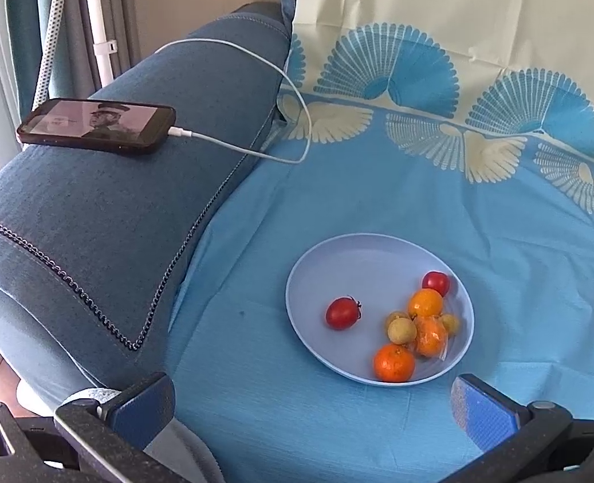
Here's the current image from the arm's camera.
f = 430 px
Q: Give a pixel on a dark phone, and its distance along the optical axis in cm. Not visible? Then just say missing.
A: column 96, row 125, 37.0 cm
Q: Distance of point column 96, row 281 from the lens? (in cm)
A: It's 29.9 cm away.
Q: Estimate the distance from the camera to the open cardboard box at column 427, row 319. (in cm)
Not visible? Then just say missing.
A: missing
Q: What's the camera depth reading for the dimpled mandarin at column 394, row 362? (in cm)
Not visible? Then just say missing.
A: 35.3 cm from the camera.
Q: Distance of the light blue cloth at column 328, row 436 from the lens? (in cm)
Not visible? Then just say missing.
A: Somewhere near 33.4 cm.
